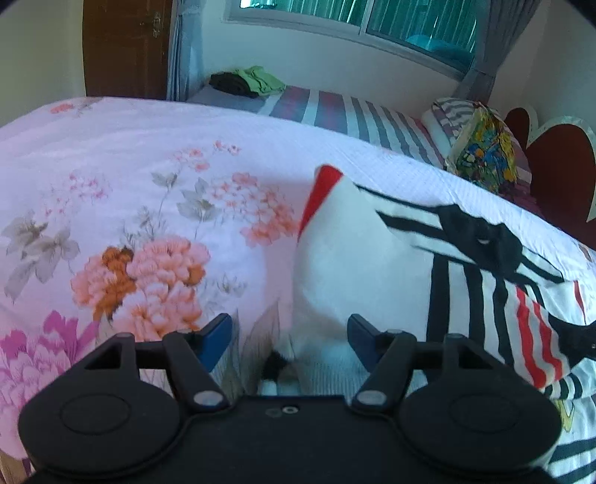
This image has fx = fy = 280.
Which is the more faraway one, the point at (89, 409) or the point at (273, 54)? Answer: The point at (273, 54) is more distant.
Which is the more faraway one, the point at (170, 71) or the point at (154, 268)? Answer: The point at (170, 71) is more distant.
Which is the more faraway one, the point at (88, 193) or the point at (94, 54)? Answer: The point at (94, 54) is more distant.
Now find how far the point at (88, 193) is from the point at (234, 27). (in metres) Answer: Around 1.61 m, point to point.
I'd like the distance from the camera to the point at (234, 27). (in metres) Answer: I'd estimate 1.21 m.
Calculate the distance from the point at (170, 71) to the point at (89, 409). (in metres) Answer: Best guess: 1.76 m.
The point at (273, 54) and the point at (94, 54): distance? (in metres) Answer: Somewhere around 1.38 m.
